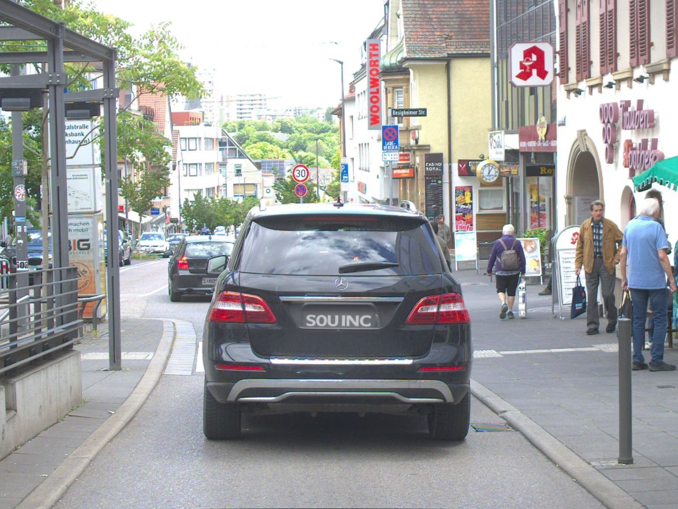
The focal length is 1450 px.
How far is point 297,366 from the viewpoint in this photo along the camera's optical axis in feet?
31.3

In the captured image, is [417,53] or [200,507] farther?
[417,53]

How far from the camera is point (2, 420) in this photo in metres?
9.06

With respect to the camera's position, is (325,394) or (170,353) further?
(170,353)

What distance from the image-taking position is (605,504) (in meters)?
8.22

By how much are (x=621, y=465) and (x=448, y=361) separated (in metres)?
1.29

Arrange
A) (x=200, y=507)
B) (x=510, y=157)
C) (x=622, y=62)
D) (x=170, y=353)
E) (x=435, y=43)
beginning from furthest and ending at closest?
(x=435, y=43), (x=510, y=157), (x=622, y=62), (x=170, y=353), (x=200, y=507)

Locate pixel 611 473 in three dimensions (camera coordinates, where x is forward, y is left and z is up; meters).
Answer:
(9.15, -1.71, -1.36)

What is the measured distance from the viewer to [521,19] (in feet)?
157

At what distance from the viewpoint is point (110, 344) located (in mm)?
19223

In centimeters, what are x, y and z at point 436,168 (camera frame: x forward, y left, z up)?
(5305, -355, 313)

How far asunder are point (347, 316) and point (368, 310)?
0.49ft

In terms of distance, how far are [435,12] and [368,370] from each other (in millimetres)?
45562

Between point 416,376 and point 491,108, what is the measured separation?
4421cm

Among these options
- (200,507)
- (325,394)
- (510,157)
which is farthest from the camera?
(510,157)

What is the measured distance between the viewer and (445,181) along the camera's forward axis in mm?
52972

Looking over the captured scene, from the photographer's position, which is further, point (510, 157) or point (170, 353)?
point (510, 157)

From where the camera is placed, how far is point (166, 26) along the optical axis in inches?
834

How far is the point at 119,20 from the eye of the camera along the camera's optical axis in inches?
699

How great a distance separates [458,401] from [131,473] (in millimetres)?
2182

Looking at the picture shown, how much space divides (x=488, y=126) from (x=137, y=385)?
40095mm

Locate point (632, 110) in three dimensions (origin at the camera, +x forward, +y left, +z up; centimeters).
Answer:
(2123, -428, 209)

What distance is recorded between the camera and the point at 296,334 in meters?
9.65
